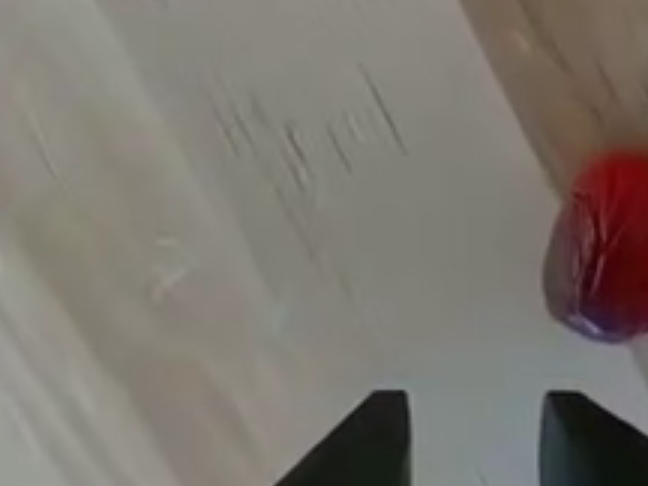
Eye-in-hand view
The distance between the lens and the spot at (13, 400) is 15.4 cm.
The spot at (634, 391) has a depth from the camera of 14.1 cm.
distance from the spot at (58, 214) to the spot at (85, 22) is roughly 2.8 cm
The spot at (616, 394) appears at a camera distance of 14.2 cm.
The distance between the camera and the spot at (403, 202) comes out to 13.8 cm.
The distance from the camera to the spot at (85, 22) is 13.7 cm.
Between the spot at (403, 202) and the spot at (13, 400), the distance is 6.9 cm.
